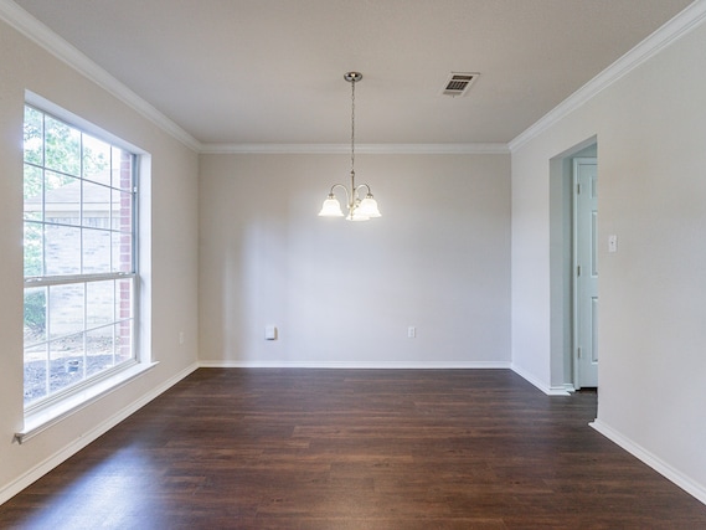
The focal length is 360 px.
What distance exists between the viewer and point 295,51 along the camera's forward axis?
229cm

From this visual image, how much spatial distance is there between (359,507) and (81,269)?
2.45m

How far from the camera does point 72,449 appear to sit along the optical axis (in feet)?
7.62

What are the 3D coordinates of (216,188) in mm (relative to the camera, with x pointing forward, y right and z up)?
(4222, -1603, 904)

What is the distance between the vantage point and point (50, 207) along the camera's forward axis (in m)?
2.31

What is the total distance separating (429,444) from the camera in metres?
2.45

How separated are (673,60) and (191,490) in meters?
3.65

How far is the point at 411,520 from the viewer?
1.75 metres

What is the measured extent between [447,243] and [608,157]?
1853 millimetres

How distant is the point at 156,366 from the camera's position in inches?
132

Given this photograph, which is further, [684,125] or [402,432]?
[402,432]

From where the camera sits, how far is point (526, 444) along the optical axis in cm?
247

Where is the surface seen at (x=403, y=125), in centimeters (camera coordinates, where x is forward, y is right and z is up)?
(355, 50, 138)

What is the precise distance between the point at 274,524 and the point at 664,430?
2.28 metres

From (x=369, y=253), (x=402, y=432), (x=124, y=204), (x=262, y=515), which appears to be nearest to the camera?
(x=262, y=515)

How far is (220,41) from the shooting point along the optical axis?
219 cm

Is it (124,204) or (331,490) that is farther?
(124,204)

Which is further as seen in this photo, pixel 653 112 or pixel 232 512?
pixel 653 112

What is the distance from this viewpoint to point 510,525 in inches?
67.6

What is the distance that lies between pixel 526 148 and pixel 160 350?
14.0ft

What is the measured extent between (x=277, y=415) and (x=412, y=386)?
1.38m

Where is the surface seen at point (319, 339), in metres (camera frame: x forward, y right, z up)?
(4.22, -0.39, -0.87)

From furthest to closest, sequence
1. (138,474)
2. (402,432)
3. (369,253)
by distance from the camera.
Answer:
(369,253) > (402,432) > (138,474)
